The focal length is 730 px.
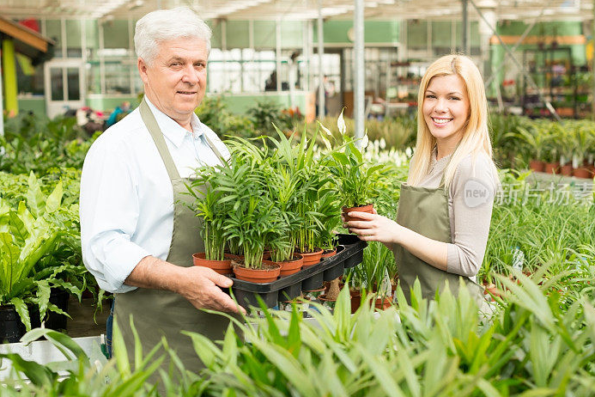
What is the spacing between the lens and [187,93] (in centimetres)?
202

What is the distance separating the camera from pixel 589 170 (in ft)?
21.5

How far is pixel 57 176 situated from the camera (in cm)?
525

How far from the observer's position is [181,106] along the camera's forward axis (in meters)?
2.02

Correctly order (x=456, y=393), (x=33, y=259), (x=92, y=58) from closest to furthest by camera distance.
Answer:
(x=456, y=393)
(x=33, y=259)
(x=92, y=58)

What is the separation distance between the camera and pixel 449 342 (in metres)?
1.36

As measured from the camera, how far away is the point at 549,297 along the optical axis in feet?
5.30

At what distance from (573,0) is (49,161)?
1561 cm

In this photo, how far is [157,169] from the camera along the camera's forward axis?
2.00m

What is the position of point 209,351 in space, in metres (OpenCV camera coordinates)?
(-0.17, 0.30, 1.42)

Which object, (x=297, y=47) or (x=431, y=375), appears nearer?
(x=431, y=375)

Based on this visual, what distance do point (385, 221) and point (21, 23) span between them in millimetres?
20444

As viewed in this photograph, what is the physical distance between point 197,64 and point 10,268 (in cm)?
157

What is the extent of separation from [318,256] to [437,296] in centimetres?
57

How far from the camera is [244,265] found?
197cm

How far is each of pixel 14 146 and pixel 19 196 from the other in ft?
8.81

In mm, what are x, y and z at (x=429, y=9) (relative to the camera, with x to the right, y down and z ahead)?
(3547, -5056, 19544)

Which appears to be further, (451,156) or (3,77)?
(3,77)

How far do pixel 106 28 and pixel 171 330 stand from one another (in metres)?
19.9

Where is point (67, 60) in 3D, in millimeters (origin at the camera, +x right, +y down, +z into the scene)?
(-6383, -3824, 20406)

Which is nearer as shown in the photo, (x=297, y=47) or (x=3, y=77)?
(x=3, y=77)

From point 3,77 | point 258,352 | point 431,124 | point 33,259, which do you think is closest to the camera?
point 258,352

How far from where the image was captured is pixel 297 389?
4.01 ft
